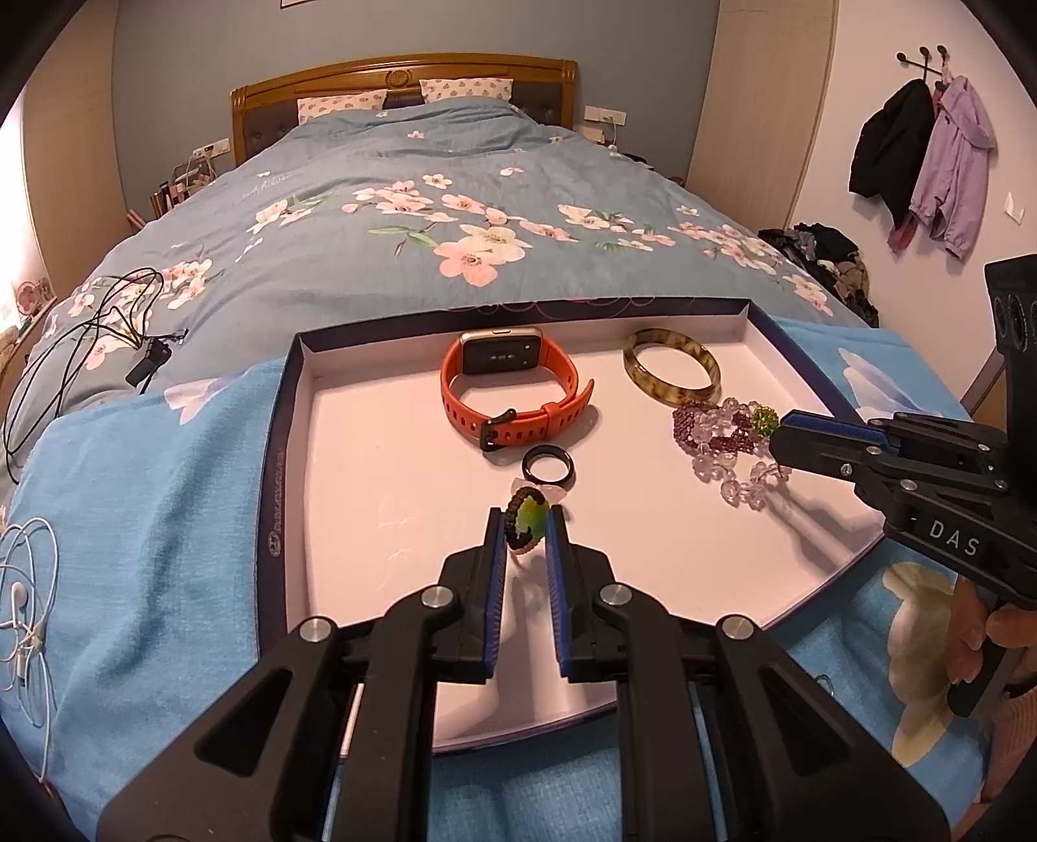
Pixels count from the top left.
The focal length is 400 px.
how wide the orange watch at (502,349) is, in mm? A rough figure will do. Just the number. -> 67
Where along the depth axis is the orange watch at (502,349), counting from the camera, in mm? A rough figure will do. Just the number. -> 200
